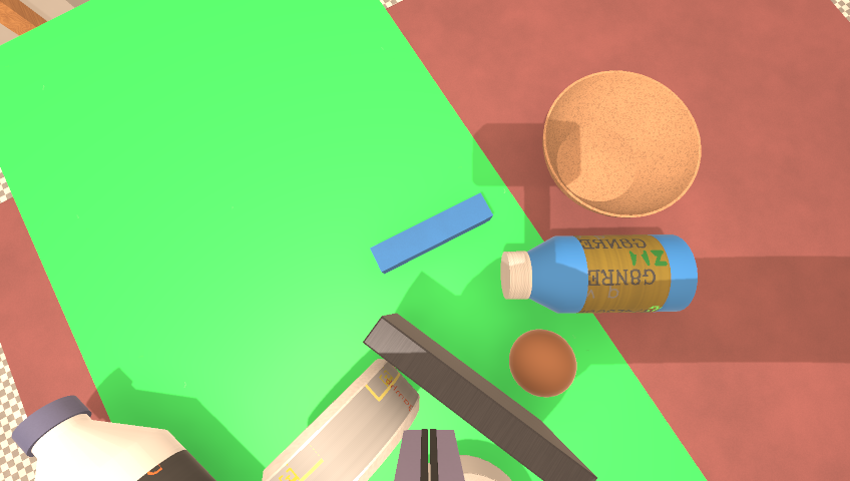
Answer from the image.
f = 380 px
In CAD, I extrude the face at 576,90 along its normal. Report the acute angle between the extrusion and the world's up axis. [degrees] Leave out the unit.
71
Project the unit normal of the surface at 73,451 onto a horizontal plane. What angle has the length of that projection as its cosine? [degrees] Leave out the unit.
43
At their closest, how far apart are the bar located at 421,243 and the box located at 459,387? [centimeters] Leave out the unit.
2.8
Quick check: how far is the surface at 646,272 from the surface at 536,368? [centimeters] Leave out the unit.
8.2
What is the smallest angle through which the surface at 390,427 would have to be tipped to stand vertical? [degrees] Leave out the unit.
47
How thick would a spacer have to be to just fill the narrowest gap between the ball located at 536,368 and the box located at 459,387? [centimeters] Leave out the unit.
1.0
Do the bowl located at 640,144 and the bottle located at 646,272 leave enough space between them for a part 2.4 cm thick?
No
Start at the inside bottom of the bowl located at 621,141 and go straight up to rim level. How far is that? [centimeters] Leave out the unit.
3.6
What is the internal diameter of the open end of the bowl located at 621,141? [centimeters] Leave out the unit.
9.5
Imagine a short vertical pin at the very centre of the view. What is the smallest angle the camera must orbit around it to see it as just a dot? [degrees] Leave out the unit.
10
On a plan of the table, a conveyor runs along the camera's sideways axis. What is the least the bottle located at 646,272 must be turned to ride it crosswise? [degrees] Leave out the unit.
88
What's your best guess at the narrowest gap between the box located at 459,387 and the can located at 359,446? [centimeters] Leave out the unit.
0.7
